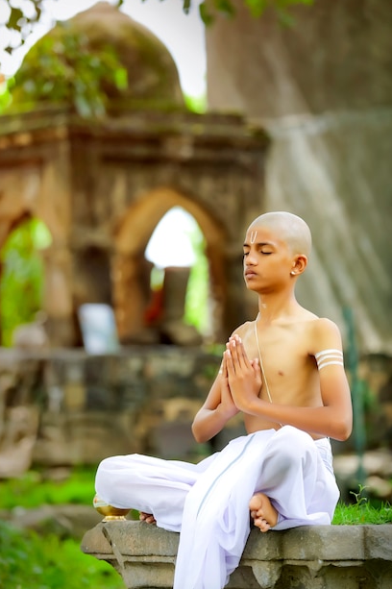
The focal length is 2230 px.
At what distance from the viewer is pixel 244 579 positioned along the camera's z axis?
719 cm

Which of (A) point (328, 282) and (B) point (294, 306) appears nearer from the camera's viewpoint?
(B) point (294, 306)

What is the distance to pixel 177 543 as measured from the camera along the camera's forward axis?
23.5ft

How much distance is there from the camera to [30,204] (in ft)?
82.6

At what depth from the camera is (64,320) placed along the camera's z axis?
2399cm

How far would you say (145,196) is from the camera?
25225 millimetres

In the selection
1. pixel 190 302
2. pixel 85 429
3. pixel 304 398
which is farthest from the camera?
pixel 190 302

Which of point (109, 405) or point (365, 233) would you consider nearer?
point (109, 405)

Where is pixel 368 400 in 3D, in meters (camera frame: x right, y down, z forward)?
(1.94, 1.19, 25.11)

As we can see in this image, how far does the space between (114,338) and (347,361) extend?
98.5 inches

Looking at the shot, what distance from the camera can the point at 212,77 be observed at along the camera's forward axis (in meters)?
33.2

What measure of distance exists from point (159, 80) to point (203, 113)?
0.65 metres

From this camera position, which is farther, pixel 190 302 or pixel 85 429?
pixel 190 302

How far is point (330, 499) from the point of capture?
7.09m

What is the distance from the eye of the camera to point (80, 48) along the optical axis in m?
16.1

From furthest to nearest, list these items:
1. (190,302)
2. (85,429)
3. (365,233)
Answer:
(190,302) → (365,233) → (85,429)

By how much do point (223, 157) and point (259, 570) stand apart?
61.4 ft

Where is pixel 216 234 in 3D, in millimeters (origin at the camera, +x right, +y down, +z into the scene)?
(239, -690, 25801)

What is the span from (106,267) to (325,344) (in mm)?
17477

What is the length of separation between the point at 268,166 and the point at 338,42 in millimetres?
2068

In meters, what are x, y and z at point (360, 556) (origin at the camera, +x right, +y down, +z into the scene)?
(0.50, 0.79, 6.72)

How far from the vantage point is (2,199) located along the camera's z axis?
84.4 feet

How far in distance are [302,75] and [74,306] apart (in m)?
8.89
